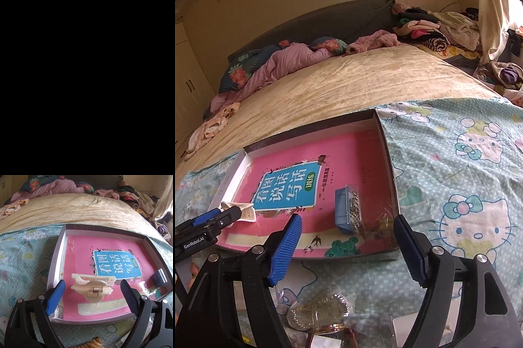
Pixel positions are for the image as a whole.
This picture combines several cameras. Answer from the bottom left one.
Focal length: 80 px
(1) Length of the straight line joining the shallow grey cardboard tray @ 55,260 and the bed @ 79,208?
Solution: approximately 39.9 centimetres
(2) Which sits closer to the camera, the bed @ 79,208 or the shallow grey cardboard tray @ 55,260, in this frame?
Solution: the shallow grey cardboard tray
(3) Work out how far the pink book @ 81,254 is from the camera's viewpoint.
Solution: approximately 19.3 centimetres
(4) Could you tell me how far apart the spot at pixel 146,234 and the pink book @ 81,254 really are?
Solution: approximately 39.2 centimetres
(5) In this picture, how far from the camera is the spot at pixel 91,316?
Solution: approximately 11.2 centimetres
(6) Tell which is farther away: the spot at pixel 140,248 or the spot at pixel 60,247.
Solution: the spot at pixel 140,248
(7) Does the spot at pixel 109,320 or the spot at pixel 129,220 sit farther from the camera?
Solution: the spot at pixel 129,220
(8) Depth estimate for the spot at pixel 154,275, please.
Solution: approximately 16.2 centimetres
